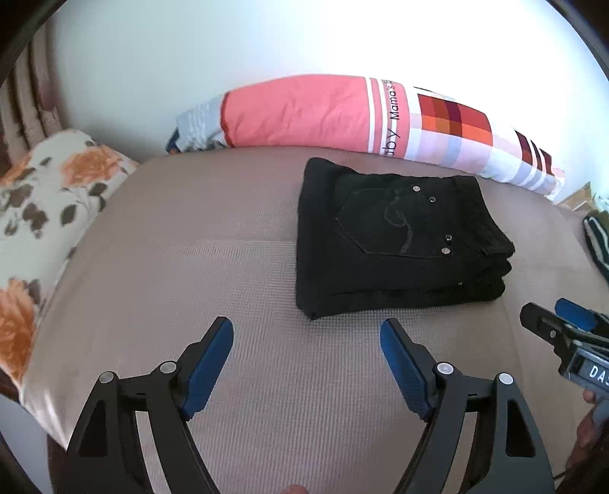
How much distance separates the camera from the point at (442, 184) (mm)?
Somewhere near 283 millimetres.
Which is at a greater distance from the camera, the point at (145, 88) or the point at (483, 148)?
Probably the point at (145, 88).
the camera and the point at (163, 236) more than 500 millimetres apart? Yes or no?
no
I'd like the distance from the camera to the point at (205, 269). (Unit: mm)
It's 257 millimetres away.
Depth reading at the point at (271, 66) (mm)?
Depth: 372 millimetres.
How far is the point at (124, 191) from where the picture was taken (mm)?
384 millimetres or so.
